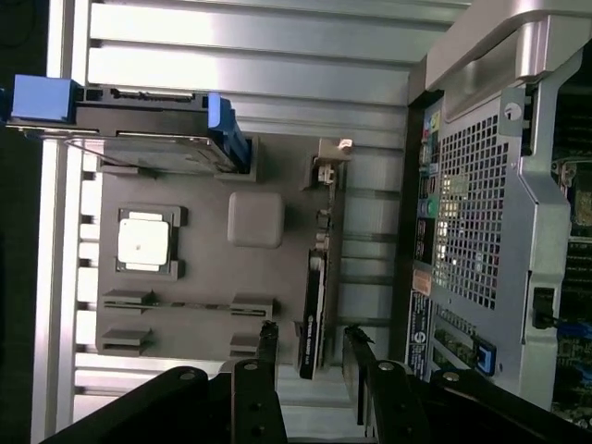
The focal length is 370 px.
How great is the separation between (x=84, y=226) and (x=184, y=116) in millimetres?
214

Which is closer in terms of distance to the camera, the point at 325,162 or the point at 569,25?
the point at 569,25

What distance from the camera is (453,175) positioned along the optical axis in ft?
0.85

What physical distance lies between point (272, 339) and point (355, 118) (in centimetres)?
25.5

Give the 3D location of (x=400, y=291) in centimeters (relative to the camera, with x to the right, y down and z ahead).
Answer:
(9.4, 5.9, 32.7)

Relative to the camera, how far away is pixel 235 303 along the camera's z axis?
1.015ft

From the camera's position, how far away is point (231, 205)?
7.54 inches

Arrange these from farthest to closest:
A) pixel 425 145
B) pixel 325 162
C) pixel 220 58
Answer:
pixel 220 58, pixel 425 145, pixel 325 162

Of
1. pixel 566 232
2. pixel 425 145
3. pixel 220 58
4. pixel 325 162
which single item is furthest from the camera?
pixel 220 58

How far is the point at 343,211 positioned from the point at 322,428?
0.21 meters

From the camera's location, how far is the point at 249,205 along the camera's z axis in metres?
0.19

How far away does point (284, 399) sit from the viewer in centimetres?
34.2

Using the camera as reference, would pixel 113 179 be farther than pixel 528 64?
Yes

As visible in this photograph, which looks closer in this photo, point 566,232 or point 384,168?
point 566,232

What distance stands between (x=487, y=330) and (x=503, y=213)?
0.07 meters

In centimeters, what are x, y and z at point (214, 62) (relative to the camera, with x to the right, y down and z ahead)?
(-7.4, -15.0, 33.1)

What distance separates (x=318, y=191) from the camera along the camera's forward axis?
331 millimetres

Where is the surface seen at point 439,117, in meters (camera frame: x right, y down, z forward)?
(0.115, -0.086, 0.289)

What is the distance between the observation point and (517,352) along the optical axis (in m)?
0.18

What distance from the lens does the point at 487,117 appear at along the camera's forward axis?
21.8 cm

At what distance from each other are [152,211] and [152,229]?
0.02 m

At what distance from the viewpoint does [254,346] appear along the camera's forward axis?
31.0 cm

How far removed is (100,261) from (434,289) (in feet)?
0.94
